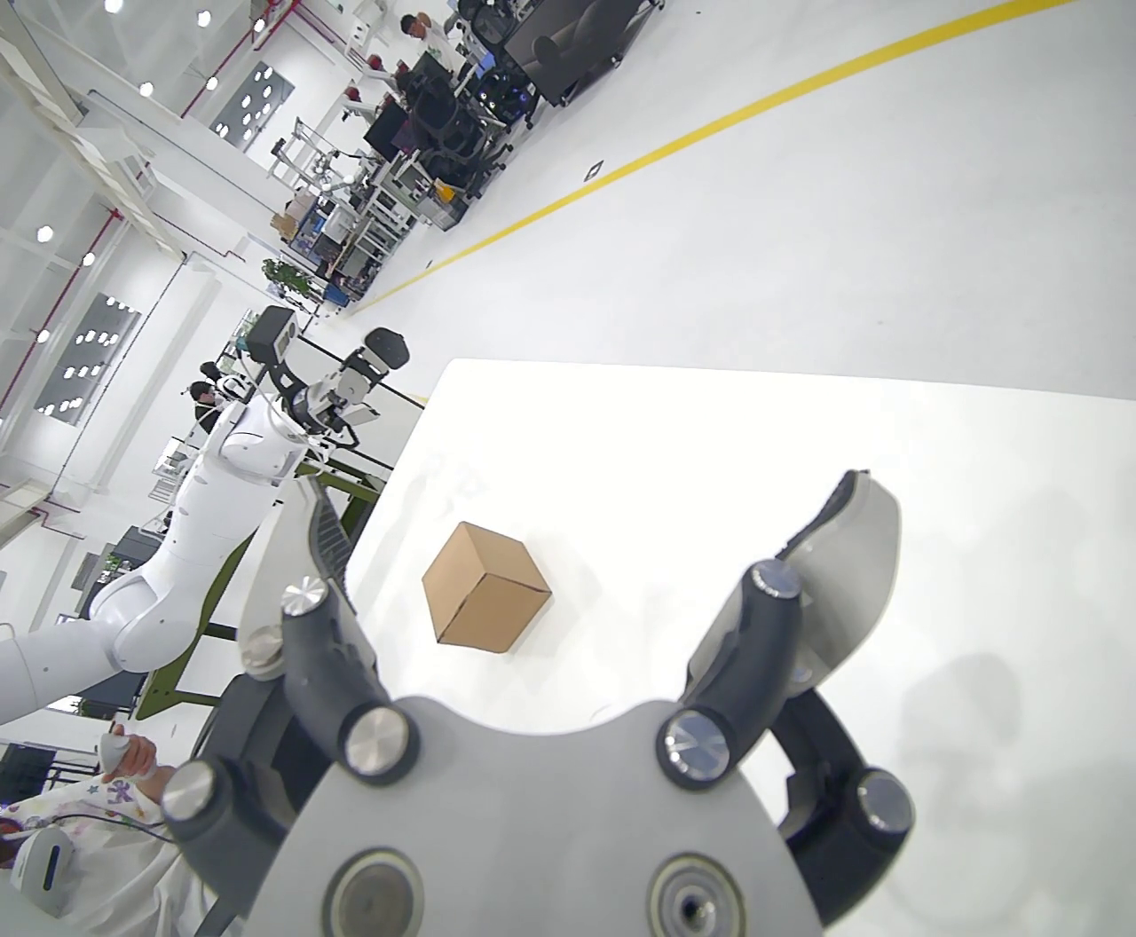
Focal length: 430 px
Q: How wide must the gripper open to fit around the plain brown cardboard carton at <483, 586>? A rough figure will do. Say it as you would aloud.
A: four inches
